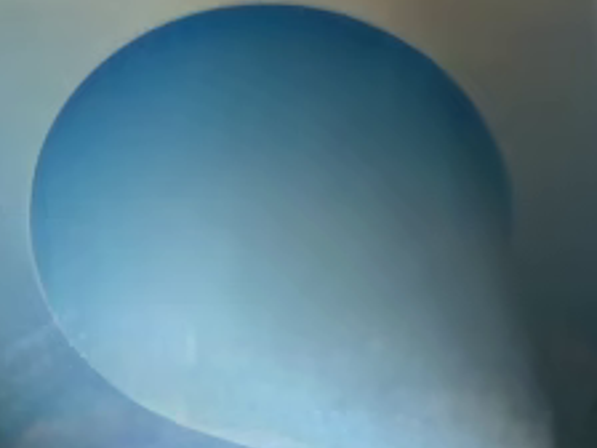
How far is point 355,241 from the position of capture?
80mm

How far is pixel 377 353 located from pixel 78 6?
4.2 centimetres

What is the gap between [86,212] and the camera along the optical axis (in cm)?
7.8

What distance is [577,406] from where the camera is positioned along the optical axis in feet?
0.286

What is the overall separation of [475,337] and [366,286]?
0.46 inches

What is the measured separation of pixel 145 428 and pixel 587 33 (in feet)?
0.183

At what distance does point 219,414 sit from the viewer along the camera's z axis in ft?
0.289

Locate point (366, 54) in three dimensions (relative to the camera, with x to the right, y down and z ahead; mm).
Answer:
(6, -14, 72)

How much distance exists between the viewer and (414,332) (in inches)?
3.30

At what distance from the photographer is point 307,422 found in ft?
0.290

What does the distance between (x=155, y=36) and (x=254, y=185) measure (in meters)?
0.016

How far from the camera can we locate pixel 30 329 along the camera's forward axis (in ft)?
0.274

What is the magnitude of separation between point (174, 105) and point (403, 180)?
0.069ft

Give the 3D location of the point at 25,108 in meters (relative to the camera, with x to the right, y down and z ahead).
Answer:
(-0.024, -0.010, 0.074)

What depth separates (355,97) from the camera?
0.242 ft

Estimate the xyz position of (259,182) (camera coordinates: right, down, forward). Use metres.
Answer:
(-0.004, -0.004, 0.077)

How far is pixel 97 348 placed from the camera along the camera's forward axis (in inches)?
3.33

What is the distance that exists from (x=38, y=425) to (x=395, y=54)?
51mm
